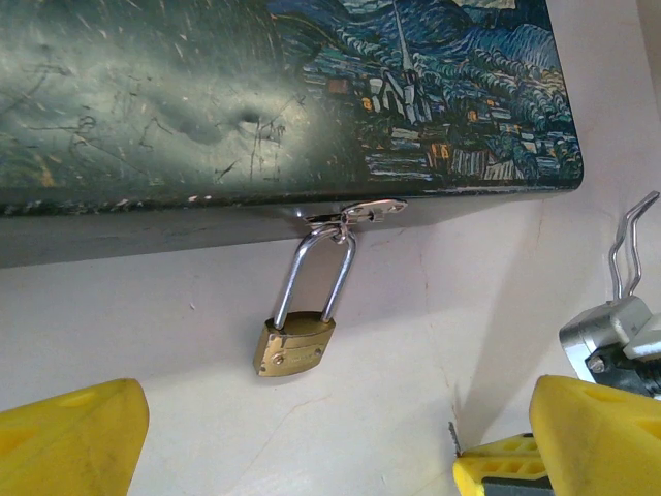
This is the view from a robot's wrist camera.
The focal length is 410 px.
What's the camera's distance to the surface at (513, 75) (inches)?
about 6.4in

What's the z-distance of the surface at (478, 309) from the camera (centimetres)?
about 25.9cm

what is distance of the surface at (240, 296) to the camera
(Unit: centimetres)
about 17.5cm

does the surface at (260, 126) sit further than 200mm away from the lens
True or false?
false

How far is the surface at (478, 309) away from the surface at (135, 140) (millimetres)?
about 232mm

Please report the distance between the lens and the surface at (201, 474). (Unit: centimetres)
about 15.6cm

